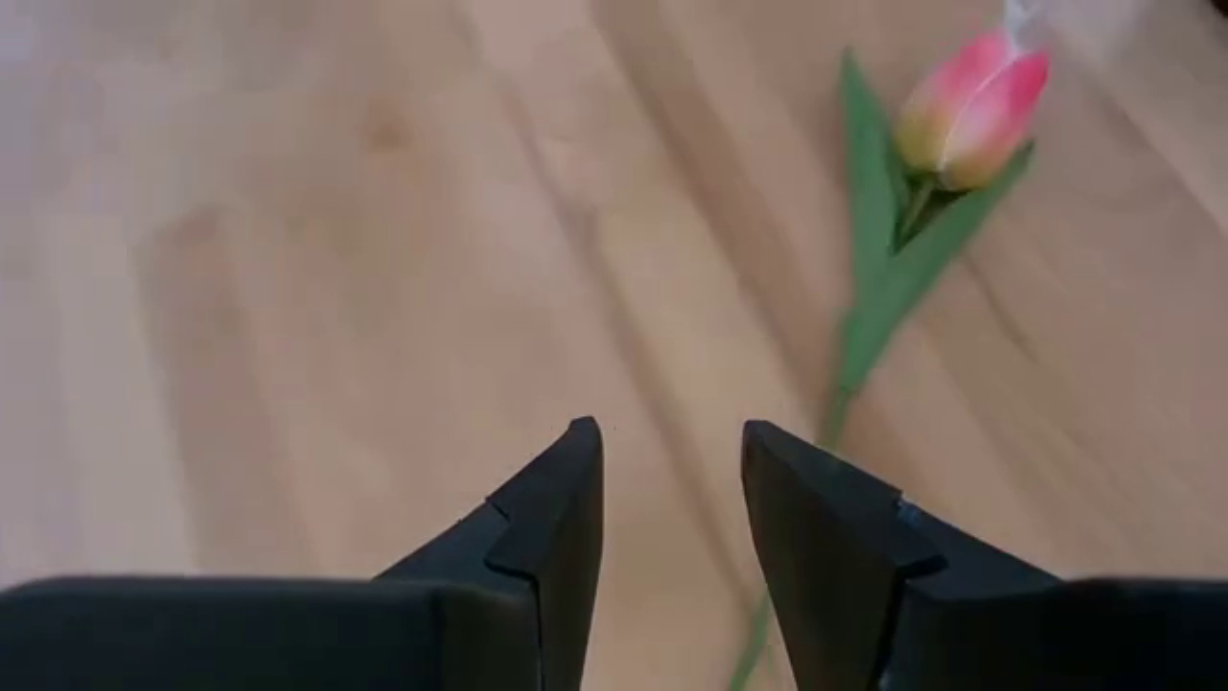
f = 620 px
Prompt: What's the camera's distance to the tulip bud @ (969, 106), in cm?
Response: 18.4 centimeters

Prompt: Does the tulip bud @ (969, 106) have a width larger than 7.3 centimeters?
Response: no

